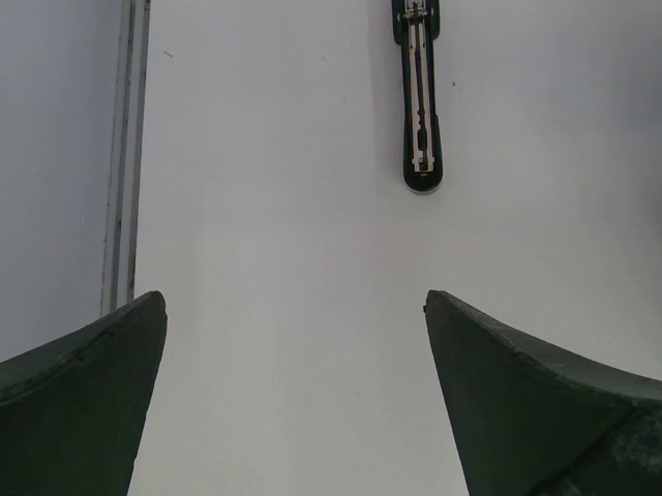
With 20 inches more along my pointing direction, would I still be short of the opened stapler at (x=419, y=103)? no
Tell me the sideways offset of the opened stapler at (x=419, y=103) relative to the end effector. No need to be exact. right: 0.09 metres
